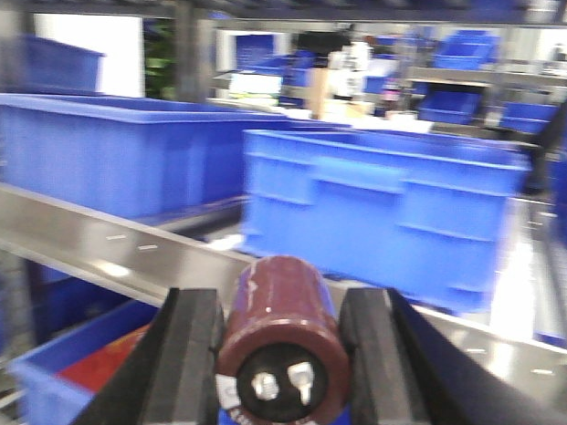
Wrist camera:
<question>distance from camera to the surface at (243, 404) (millimetres)? Roughly is fine.</question>
<answer>roughly 98 mm</answer>
<question>Find a shiny rail and give the pixel.</question>
<answer>(126, 245)</answer>
<question>depth from camera for the surface at (336, 189)
I need it in millimetres. Roughly is fine.</question>
<answer>roughly 515 mm</answer>
